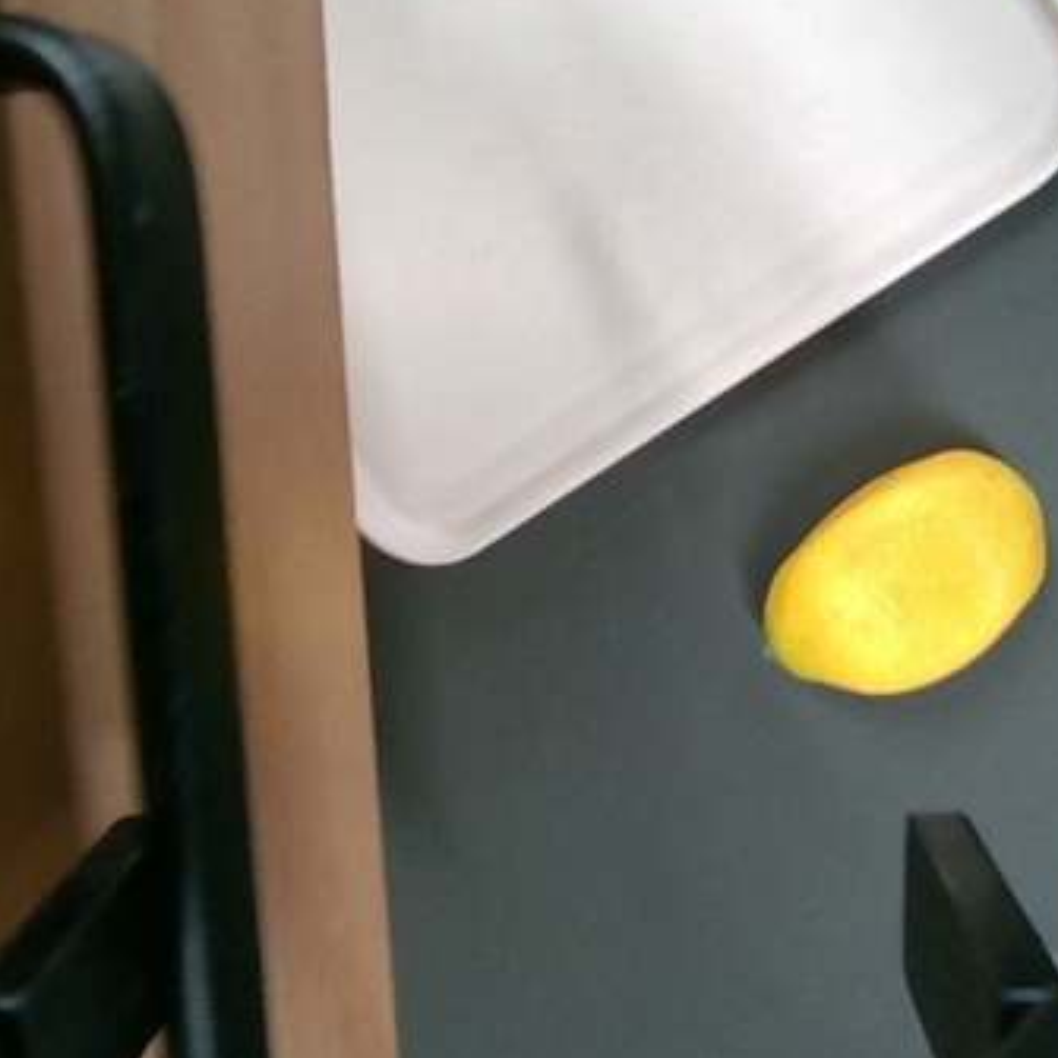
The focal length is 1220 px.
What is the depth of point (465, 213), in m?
0.393
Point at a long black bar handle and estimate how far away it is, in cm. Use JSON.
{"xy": [131, 146], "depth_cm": 12.5}
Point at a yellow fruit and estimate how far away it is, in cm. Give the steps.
Pixel: (923, 566)
Edge pixels: (799, 676), (1023, 481)
Size in the image = √((1023 − 799)² + (676 − 481)²) = 297 px
Real size ≈ 8.3 cm
Depth = focal length × real size ÷ size in the image = 1220 × 8.3 ÷ 297 = 34.1 cm
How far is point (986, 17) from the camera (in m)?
0.340
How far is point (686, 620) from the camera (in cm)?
39.2
